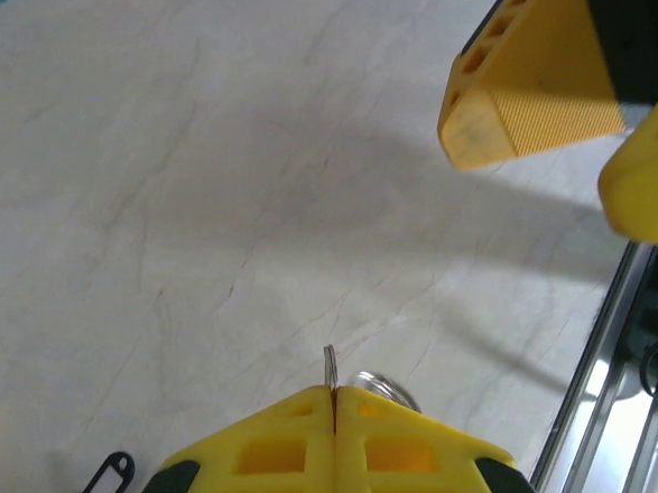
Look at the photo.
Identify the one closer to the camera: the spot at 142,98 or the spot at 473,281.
the spot at 473,281
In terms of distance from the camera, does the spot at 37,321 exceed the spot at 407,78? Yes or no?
no
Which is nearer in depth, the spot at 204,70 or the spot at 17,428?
the spot at 17,428
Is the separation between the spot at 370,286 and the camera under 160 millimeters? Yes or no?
no
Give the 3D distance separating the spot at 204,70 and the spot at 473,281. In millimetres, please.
338 millimeters
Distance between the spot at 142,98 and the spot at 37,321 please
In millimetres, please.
233 millimeters
